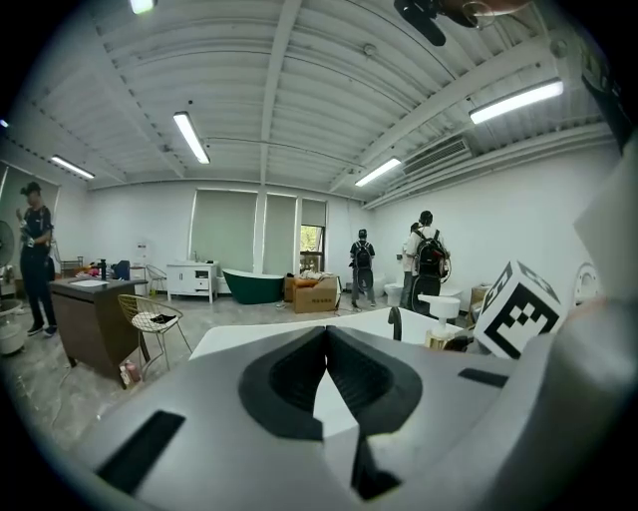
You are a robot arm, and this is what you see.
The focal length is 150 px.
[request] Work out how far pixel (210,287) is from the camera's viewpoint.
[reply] 2.49 meters
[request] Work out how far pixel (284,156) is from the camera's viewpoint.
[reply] 2.46 meters
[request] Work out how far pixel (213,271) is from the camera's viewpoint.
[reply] 2.67 meters
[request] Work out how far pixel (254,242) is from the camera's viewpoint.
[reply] 3.29 meters
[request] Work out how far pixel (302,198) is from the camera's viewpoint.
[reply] 3.67 meters
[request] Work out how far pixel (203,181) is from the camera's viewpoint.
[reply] 2.79 meters
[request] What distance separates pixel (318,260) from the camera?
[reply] 4.02 meters
